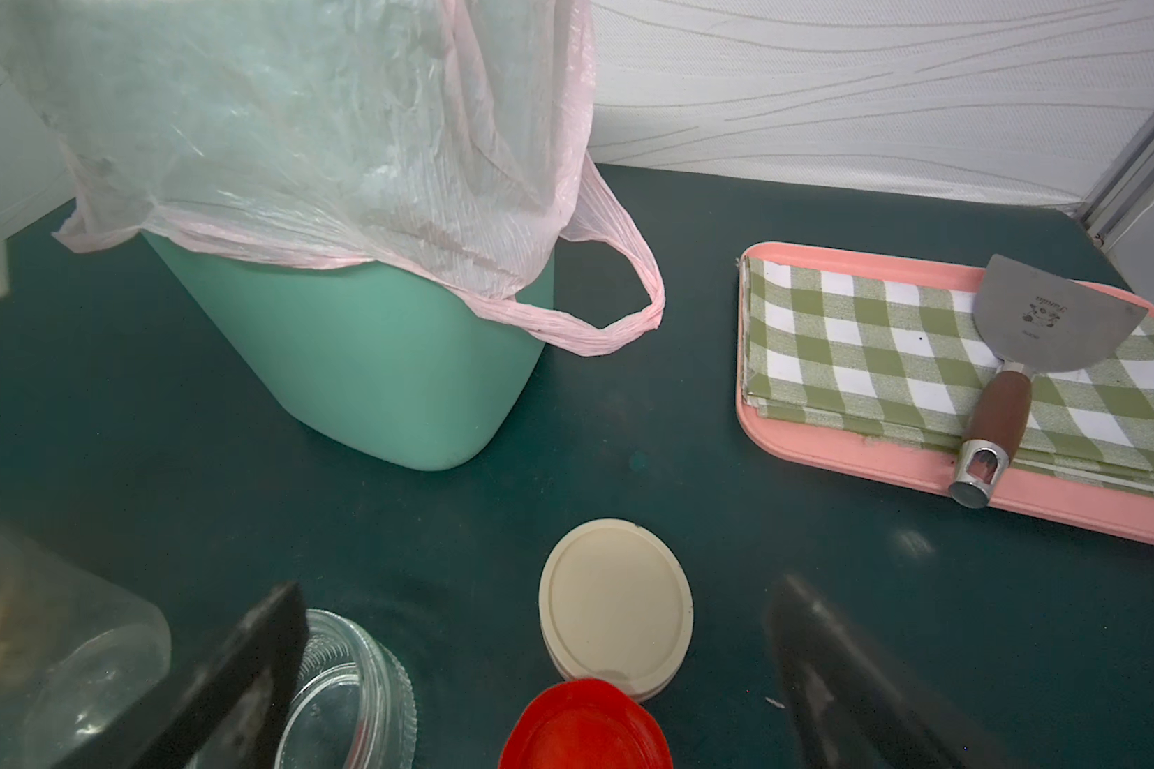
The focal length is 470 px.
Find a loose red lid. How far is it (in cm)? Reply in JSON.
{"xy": [584, 729], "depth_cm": 21.0}
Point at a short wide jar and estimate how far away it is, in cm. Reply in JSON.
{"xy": [347, 699], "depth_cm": 23.9}
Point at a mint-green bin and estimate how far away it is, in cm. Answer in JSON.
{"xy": [367, 368], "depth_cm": 24.7}
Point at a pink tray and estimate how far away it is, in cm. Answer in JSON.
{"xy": [787, 438], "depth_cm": 31.9}
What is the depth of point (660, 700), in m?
0.232
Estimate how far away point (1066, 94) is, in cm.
44.6
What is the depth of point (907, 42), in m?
0.455
